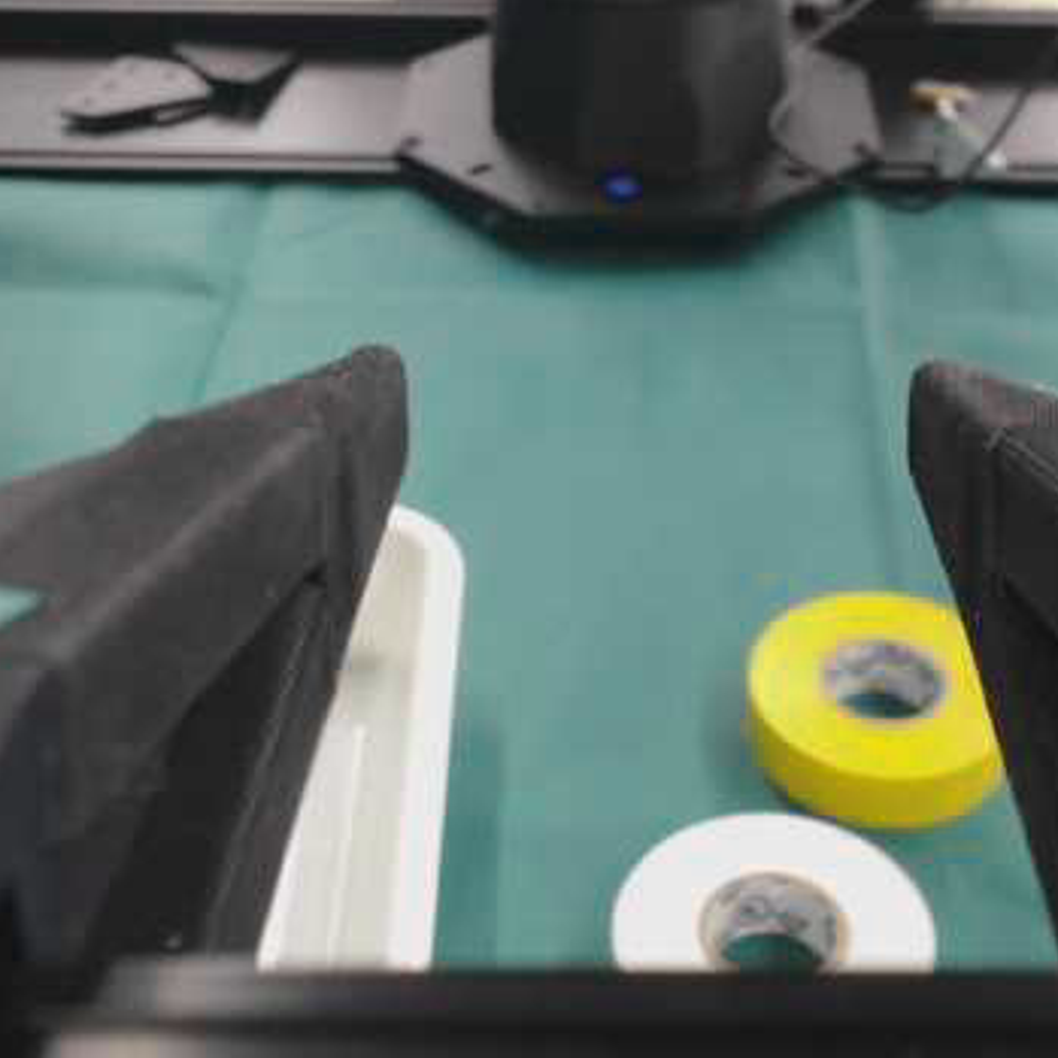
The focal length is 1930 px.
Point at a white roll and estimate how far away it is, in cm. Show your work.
Location: (735, 877)
Opposite edges: (623, 890), (920, 894)
Span in the image = sqrt((920 - 623)**2 + (894 - 890)**2) = 297 px
True span ~ 7.2 cm
Depth = focal length * true span / span in the image = 1930 * 7.2 / 297 = 46.8 cm
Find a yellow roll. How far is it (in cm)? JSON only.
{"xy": [868, 701], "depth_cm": 55.2}
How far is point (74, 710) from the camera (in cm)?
9.8
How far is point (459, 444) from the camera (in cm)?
68.4
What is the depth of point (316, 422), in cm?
14.4
